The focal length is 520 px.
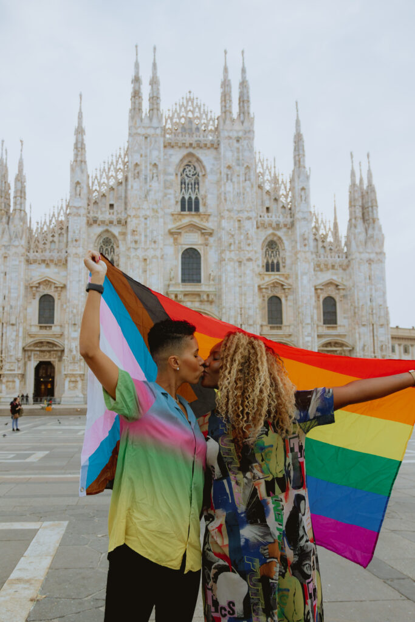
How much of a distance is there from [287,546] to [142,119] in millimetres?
35842

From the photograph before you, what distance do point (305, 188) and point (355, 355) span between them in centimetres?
1203

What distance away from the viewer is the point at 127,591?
6.98 ft

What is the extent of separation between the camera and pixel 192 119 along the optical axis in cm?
3681

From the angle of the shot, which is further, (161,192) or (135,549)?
(161,192)

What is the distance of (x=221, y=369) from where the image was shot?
2.34 meters

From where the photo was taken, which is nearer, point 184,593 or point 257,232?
point 184,593

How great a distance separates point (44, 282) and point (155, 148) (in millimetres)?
11620

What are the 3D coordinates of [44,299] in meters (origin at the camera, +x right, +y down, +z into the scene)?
(-10.79, -0.78, 34.19)

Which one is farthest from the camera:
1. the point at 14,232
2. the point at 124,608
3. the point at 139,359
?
the point at 14,232

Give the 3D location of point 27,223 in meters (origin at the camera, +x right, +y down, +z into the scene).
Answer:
(-11.95, -5.82, 34.31)

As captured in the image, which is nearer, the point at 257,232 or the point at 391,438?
the point at 391,438

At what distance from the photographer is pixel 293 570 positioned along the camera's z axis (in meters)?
2.21

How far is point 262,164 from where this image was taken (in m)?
37.3

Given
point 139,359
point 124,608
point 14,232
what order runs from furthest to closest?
point 14,232, point 139,359, point 124,608

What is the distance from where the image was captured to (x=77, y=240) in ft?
110

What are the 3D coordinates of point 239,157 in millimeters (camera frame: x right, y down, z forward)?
(2221, -10621, 35719)

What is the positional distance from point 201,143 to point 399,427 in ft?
115

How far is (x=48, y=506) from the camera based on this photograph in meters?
6.21

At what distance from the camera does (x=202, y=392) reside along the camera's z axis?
10.7ft

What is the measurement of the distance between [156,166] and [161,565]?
3439cm

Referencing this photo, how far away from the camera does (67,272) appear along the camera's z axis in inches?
1324

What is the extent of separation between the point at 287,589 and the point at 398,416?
1.56m
